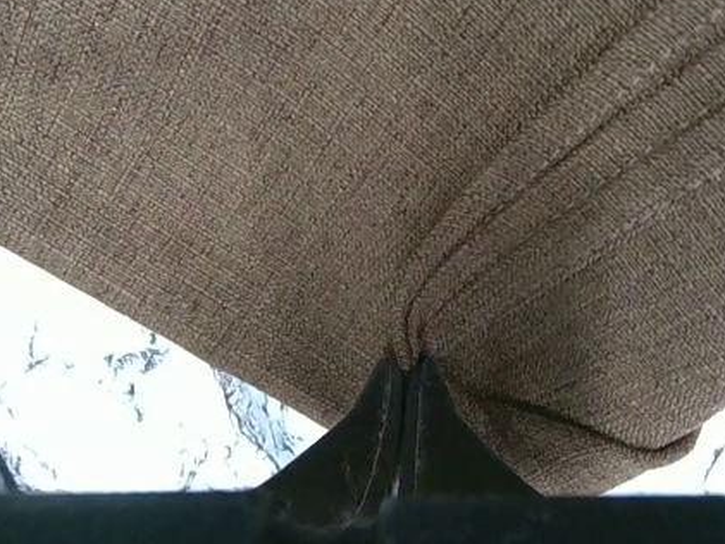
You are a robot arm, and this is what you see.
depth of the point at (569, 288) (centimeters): 12.8
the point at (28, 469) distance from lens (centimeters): 19.9
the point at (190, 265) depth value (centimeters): 14.8
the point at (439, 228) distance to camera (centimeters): 13.2
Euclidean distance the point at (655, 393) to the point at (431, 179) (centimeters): 6.3
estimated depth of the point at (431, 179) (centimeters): 13.0
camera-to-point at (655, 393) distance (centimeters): 13.2
